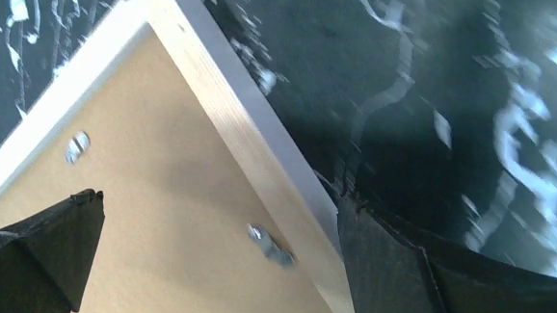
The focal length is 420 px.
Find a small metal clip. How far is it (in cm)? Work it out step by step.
Position in the image: (276, 254)
Edges: (248, 229), (291, 266)
Apparent size = √((291 - 248)² + (266 - 229)²) = 57 px
Physical size ≈ 2.3 cm
Depth = focal length × physical size / apparent size = 420 × 2.3 / 57 = 16.9 cm
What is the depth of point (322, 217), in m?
0.155
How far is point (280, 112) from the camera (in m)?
0.168
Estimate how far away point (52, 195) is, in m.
0.232
